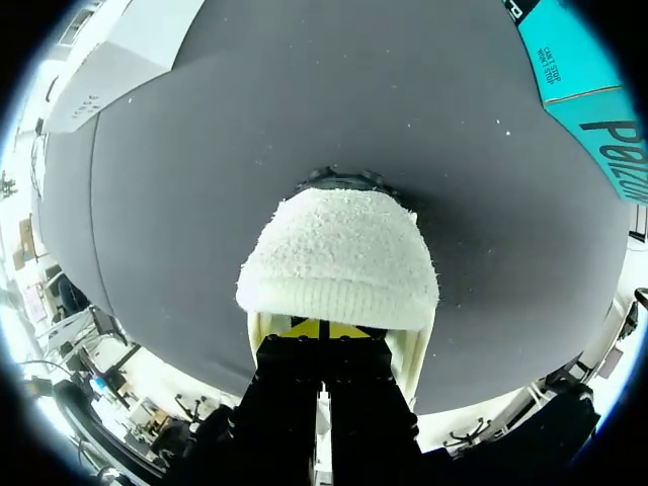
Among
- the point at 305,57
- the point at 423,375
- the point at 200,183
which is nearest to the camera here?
the point at 305,57

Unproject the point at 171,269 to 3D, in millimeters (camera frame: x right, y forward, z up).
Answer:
(-156, 175, -32)

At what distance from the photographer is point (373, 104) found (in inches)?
4.92

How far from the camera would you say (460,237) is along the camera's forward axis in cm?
14.0

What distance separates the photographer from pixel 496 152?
4.72 inches

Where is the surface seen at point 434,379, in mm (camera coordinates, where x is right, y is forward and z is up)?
(121, 178, -156)

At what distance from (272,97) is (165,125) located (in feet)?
0.378

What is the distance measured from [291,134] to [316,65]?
60mm

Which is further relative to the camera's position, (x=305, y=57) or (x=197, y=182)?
(x=197, y=182)

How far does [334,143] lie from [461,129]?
9.7 cm

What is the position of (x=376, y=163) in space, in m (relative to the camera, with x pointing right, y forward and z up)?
(0.034, 0.135, 0.050)

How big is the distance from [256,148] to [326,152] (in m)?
0.051

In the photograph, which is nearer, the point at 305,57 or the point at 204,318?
the point at 305,57

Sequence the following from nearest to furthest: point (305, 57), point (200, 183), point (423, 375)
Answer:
point (305, 57) → point (200, 183) → point (423, 375)

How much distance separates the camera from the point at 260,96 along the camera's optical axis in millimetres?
130

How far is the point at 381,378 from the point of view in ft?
0.214

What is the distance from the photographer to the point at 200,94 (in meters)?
0.132

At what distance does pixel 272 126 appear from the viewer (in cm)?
13.5

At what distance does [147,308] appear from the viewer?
0.199m

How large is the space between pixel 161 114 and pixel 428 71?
0.243 meters

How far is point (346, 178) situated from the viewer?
0.138 metres

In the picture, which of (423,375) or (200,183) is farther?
(423,375)

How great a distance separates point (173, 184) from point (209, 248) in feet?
0.227
